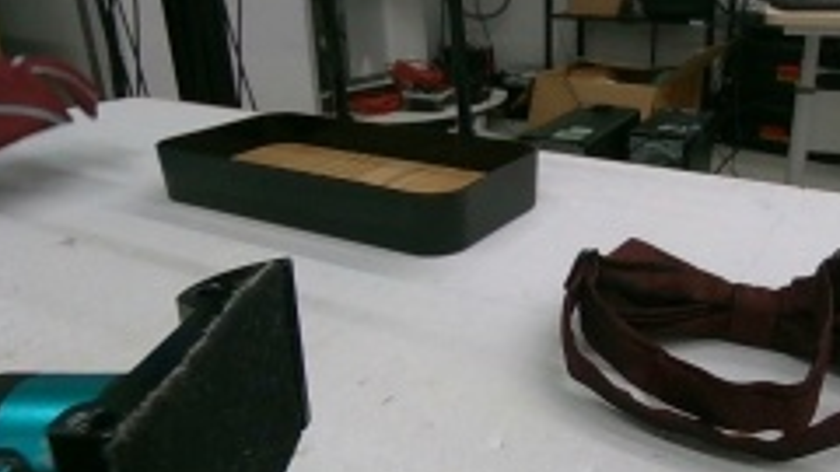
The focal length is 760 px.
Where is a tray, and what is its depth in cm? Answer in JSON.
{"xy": [400, 190], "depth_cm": 33.6}
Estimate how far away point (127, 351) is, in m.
0.268
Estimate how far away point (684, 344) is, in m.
0.269
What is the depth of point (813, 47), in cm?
170.7
